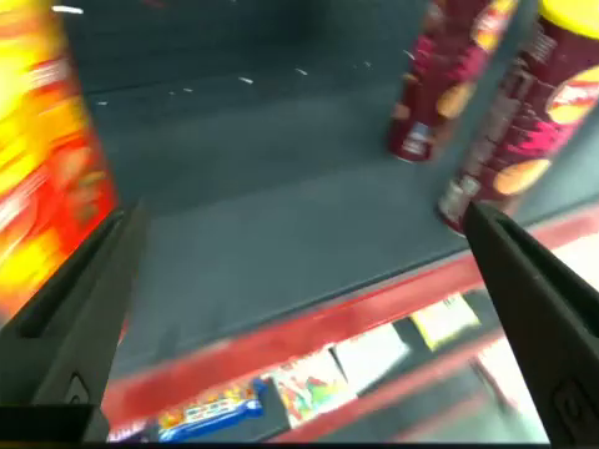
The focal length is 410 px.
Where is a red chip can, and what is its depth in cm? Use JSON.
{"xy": [466, 24], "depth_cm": 36.3}
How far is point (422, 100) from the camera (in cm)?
42.5
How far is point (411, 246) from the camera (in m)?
0.39
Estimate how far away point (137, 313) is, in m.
0.32
